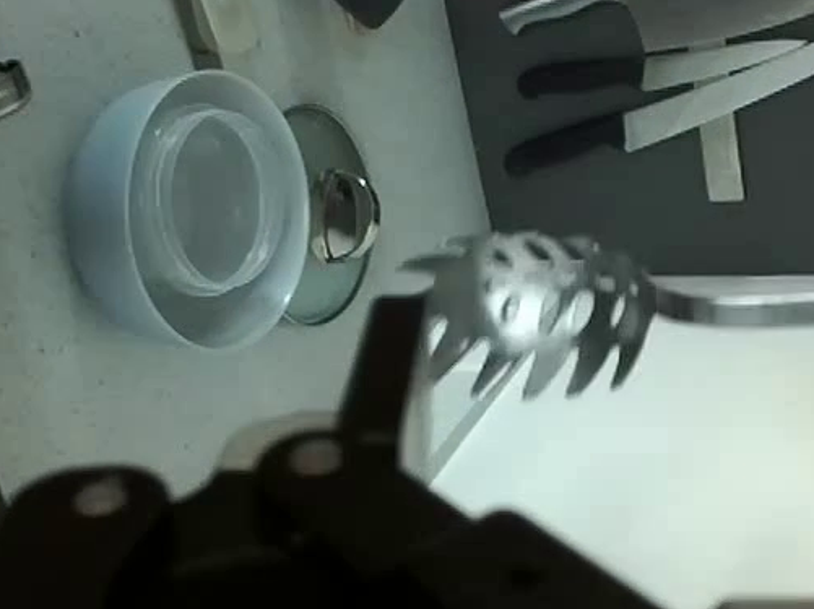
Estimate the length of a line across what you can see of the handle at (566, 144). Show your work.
Actual size ≈ 13.0 cm
Edge pixels: (504, 162), (625, 128)
Apparent size = sqrt((625 - 504)^2 + (162 - 128)^2) = 126 px
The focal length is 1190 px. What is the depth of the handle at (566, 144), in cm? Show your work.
Depth = focal length * actual size / apparent size = 1190 * 13.0 / 126 = 122.8 cm
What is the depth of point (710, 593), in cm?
75.0
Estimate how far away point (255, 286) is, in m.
0.796
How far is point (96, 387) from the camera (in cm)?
73.8
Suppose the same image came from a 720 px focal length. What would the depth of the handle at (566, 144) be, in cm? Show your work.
Depth = focal length * actual size / apparent size = 720 * 13.0 / 126 = 74.3 cm
